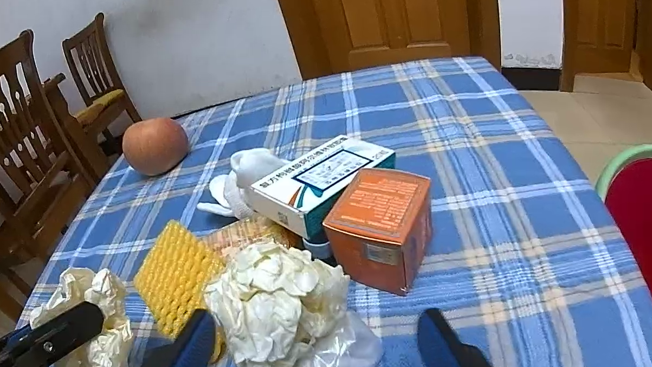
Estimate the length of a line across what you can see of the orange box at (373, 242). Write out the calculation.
Real span ≈ 6.6 cm
Endpoints: (362, 283), (394, 169)
Span in the image = √((394 − 362)² + (283 − 169)²) = 118 px
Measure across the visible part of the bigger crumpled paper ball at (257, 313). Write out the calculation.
Real span ≈ 4.7 cm
Endpoints: (226, 344), (316, 259)
Span in the image = √((316 − 226)² + (344 − 259)²) = 124 px
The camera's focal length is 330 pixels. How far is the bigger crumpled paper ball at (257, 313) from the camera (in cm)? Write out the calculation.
Distance from the camera = focal length × real span / span in the image = 330 × 4.7 / 124 = 12.5 cm
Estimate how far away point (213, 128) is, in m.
0.40
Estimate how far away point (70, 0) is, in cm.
117.4
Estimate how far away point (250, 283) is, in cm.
11.7
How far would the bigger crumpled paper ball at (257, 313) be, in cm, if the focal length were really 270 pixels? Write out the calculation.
Distance from the camera = focal length × real span / span in the image = 270 × 4.7 / 124 = 10.2 cm
